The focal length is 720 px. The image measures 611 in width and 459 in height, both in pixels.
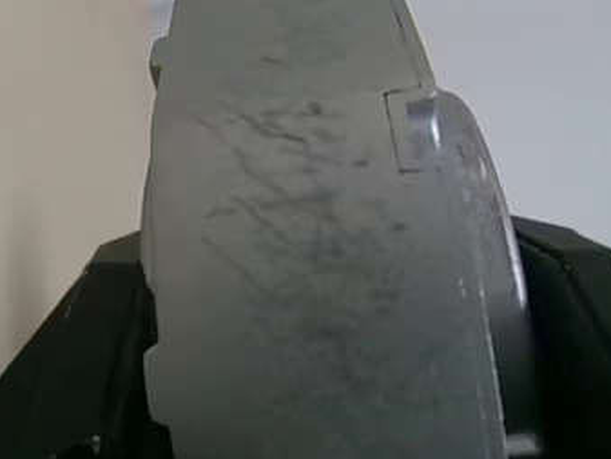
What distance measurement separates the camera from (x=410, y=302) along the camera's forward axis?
66 millimetres

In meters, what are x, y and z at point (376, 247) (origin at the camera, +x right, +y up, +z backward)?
(0.006, -0.002, -0.067)

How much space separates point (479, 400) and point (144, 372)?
31mm

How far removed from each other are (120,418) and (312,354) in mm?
18

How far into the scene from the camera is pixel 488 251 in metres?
0.08

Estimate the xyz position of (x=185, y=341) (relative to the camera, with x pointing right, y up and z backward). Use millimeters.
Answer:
(-11, -10, -67)

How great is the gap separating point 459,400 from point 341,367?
0.034 feet

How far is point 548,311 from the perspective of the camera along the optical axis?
3.05 inches

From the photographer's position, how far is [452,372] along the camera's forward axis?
0.06 meters

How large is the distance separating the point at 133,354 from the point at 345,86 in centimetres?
3.6

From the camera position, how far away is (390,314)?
0.214 feet

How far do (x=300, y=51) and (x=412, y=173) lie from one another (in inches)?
0.97

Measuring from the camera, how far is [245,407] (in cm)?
6.5

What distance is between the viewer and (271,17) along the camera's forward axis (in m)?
0.09

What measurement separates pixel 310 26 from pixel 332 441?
5.1 centimetres

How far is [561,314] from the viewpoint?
7.5 cm

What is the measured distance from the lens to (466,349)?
0.07 m

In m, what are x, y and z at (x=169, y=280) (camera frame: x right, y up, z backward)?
(-0.013, -0.005, -0.069)
